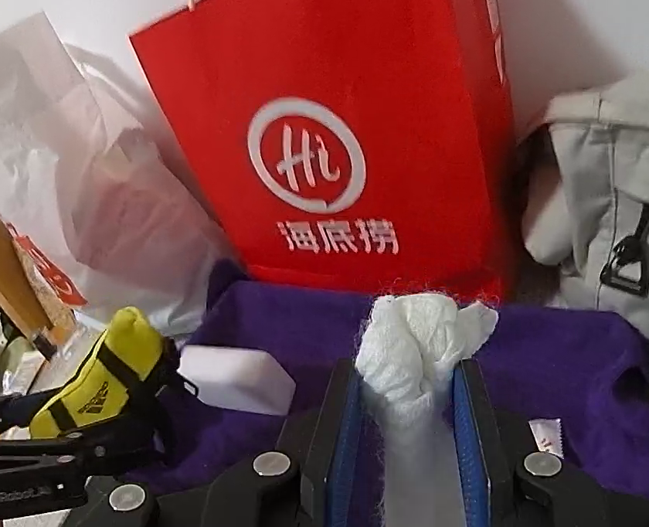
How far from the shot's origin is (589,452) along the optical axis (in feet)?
0.749

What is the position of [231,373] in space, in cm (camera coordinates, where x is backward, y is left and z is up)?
(-32.8, 6.7, -7.7)

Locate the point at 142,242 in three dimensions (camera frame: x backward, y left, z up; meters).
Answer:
(-0.398, 0.161, 0.018)

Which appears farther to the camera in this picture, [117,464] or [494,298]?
[494,298]

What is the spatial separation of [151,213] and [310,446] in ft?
1.187

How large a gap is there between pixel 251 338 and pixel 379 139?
0.722ft

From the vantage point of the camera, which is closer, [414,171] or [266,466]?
[266,466]

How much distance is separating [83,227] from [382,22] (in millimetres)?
281

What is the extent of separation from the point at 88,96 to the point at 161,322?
214mm

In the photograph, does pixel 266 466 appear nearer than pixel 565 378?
Yes

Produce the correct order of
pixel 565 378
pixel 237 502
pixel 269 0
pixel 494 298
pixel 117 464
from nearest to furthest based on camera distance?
pixel 237 502, pixel 117 464, pixel 269 0, pixel 565 378, pixel 494 298

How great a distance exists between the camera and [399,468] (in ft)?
0.370

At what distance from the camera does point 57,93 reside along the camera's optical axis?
1.037 ft

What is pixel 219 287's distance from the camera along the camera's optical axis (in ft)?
1.437

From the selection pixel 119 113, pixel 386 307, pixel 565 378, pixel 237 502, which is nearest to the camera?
pixel 237 502

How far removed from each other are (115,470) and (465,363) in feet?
0.598

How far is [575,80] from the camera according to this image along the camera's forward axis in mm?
307

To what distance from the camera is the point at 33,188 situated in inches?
13.16

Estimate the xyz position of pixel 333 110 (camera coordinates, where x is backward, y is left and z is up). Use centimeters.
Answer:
(-27.2, -0.4, 9.0)

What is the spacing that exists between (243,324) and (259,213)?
110mm

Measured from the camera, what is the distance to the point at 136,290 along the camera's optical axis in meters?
0.406

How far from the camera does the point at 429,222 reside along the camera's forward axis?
0.301 m

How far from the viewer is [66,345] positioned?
52.5cm
